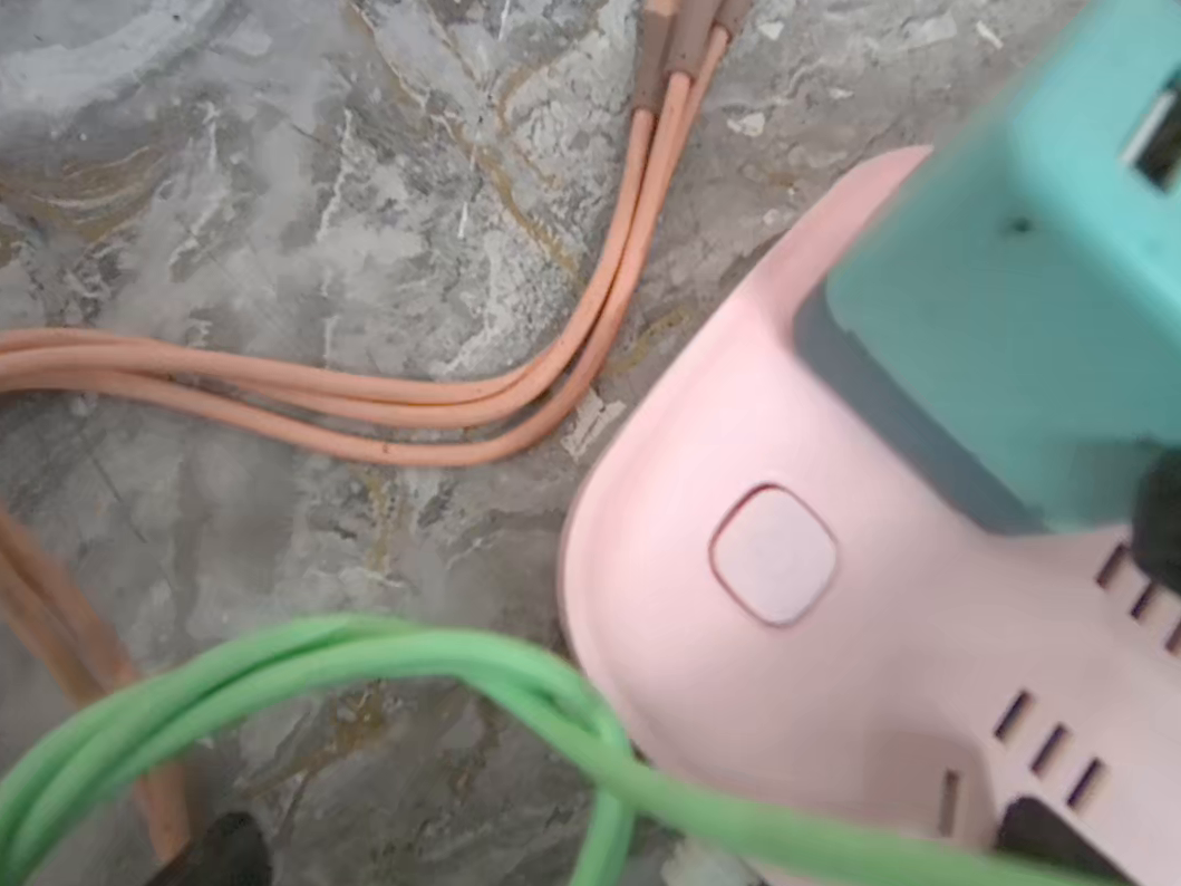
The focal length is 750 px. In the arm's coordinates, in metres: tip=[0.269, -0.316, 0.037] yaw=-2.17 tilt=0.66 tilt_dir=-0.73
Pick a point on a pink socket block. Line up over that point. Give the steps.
Pink socket block: pixel (845, 657)
Where the gripper would land: (605, 785)
Gap right in the image ≈ 0.029 m
Gap up in the image ≈ 0.021 m
Image right, in the arm's axes = (cos(yaw), sin(yaw)) = (cos(-2.17), sin(-2.17)) = (-0.564, -0.826)
Image up, in the arm's axes = (-sin(yaw), cos(yaw)) = (0.826, -0.564)
Move = gap right × image right + gap up × image up = 0.029 × (-0.564, -0.826) + 0.021 × (0.826, -0.564) = (0.001, -0.036) m
Goal = tip + move = (0.269, -0.316) + (0.001, -0.036) = (0.270, -0.352) m
Length of the move = √(0.001² + (-0.036)²) = 0.036 m
Lined up before the move (within 0.02 m)? 0.036 ≥ 0.02, so no
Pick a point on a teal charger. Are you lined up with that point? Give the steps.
Teal charger: pixel (1054, 323)
Where the gripper would land: (605, 785)
Gap right in the image ≈ 0.034 m
Gap up in the image ≈ 0.051 m
Image right, in the arm's axes = (cos(yaw), sin(yaw)) = (cos(-2.17), sin(-2.17)) = (-0.564, -0.826)
Image up, in the arm's axes = (-sin(yaw), cos(yaw)) = (0.826, -0.564)
Move = gap right × image right + gap up × image up = 0.034 × (-0.564, -0.826) + 0.051 × (0.826, -0.564) = (0.023, -0.057) m
Goal = tip + move = (0.269, -0.316) + (0.023, -0.057) = (0.292, -0.373) m
Length of the move = √(0.023² + (-0.057)²) = 0.061 m
Lined up (within 0.02 m)? 0.061 ≥ 0.02, so no
